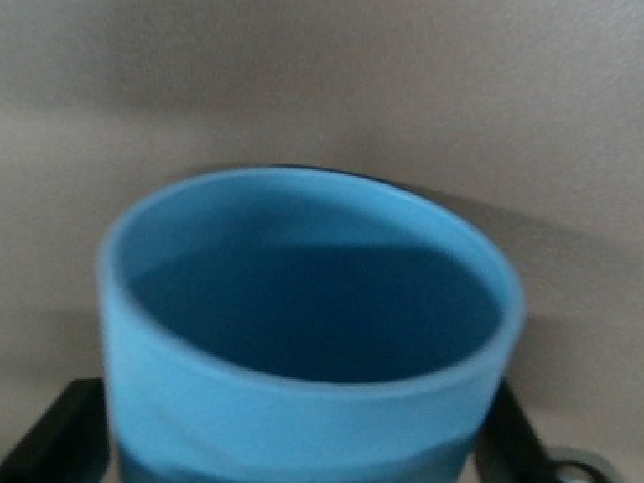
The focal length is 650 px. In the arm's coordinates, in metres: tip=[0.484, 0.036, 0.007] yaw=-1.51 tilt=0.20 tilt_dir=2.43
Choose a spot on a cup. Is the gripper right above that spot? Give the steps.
Cup: at (314, 327)
Going straight down, the gripper lands at: (297, 385)
Error right in the image ≈ 0.004 m
Error up in the image ≈ 0.018 m
Image right, in the arm's axes = (cos(yaw), sin(yaw)) = (cos(-1.51), sin(-1.51)) = (0.061, -0.998)
Image up, in the arm's axes = (-sin(yaw), cos(yaw)) = (0.998, 0.061)
Move = error right × image right + error up × image up = 0.004 × (0.061, -0.998) + 0.018 × (0.998, 0.061) = (0.018, -0.003) m
Goal = tip + move = (0.484, 0.036) + (0.018, -0.003) = (0.502, 0.033) m
Length of the move = √(0.018² + (-0.003)²) = 0.018 m
Lined up (within 0.02 m)? 0.018 < 0.02, so yes
